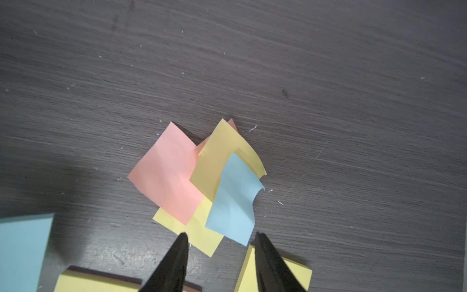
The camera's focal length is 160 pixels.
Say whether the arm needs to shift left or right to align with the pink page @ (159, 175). left
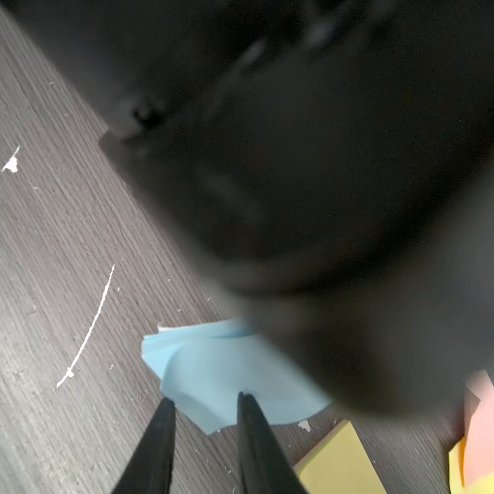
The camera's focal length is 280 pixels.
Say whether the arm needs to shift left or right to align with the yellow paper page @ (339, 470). right
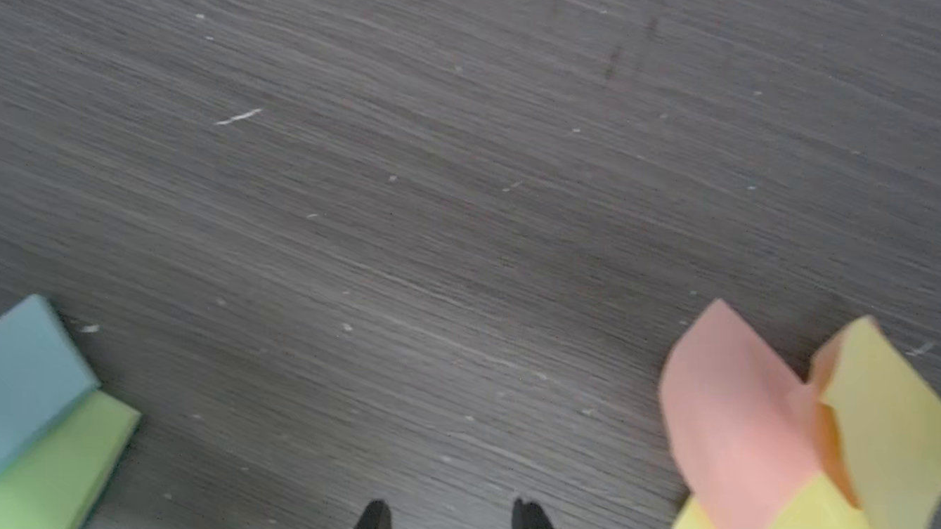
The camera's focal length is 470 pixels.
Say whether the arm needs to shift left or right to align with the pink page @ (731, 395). right
